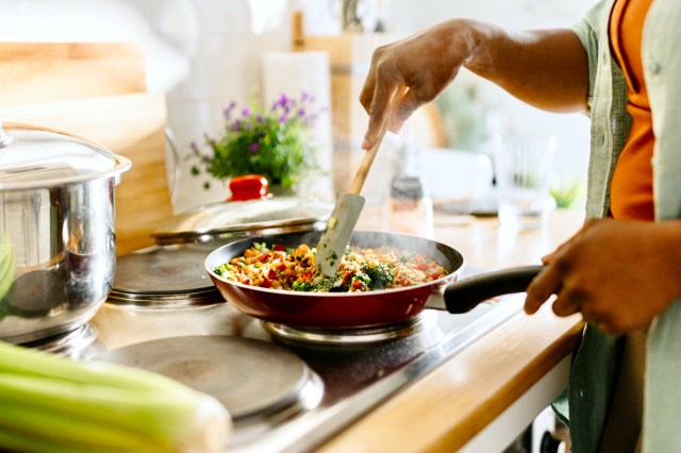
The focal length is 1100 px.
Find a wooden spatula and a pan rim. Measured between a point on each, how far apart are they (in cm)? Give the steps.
Wooden spatula: pixel (349, 206), depth ~ 111.6 cm
Pan rim: pixel (348, 294), depth ~ 102.5 cm
Offset in the image plane ~ 8.3 cm
Depth offset = 111.6 - 102.5 = 9.1 cm
Total distance = sqrt(offset in the image plane**2 + depth offset**2) = sqrt(8.3**2 + 9.1**2) = 12.3 cm
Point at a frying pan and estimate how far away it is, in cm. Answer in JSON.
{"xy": [365, 301], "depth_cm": 102.8}
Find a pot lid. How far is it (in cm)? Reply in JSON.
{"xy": [245, 220], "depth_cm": 133.9}
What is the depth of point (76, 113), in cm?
138.0
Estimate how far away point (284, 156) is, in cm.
157.1
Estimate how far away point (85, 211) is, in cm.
100.6
